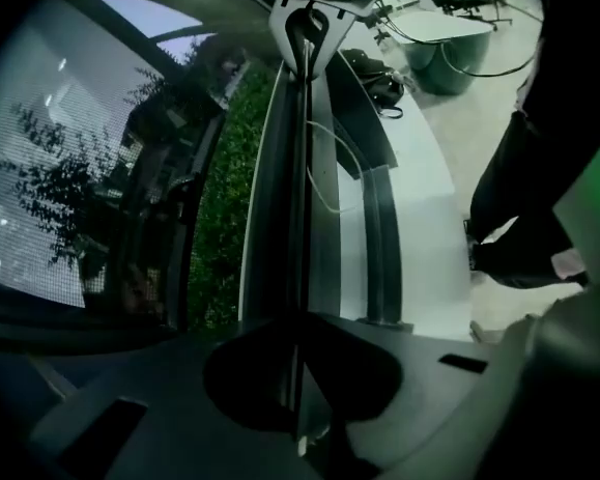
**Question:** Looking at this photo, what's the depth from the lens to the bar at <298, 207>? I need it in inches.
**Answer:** around 5.0 inches

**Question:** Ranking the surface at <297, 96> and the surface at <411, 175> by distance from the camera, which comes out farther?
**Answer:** the surface at <411, 175>

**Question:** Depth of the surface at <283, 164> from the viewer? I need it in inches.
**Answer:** around 5.1 inches

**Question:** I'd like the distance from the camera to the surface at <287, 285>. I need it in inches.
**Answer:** around 4.6 inches

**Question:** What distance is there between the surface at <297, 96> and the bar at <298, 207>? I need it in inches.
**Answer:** around 5.7 inches

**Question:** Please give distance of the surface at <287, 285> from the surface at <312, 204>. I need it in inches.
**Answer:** around 2.7 inches

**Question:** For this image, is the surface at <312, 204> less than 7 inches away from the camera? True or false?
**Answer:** true

